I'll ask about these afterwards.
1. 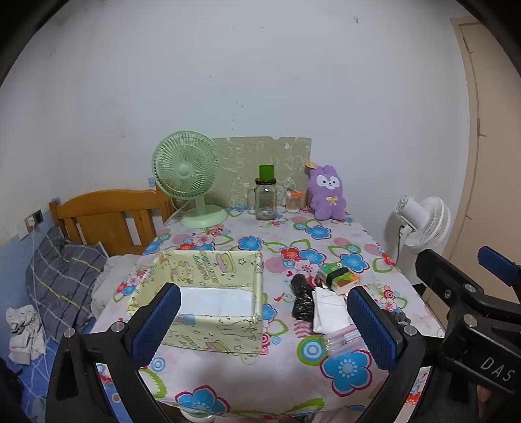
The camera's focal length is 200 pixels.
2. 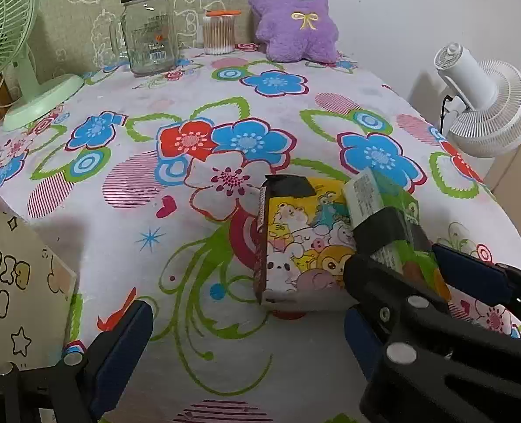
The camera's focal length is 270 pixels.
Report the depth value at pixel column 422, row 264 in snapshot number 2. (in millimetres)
108 mm.
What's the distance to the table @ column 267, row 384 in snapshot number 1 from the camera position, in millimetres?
The camera is 220 mm from the table @ column 267, row 384 in snapshot number 1.
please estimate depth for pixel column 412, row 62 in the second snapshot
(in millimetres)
Somewhere near 542 mm.
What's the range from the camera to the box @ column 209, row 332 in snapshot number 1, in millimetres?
The depth is 237 mm.
